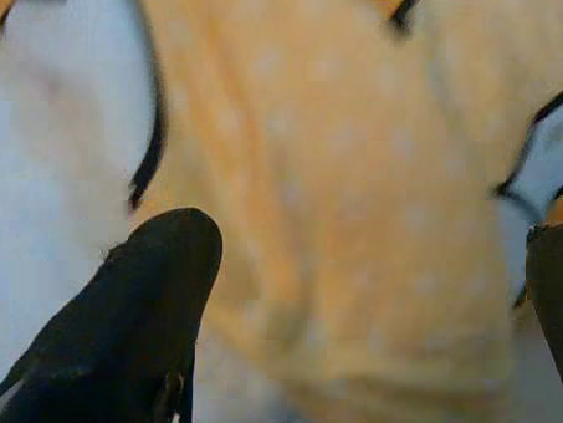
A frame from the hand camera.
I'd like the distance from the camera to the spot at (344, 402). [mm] 204mm
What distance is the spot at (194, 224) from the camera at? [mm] 96mm
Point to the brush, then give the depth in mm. Can't see any brush
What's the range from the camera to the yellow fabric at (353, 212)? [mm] 198mm
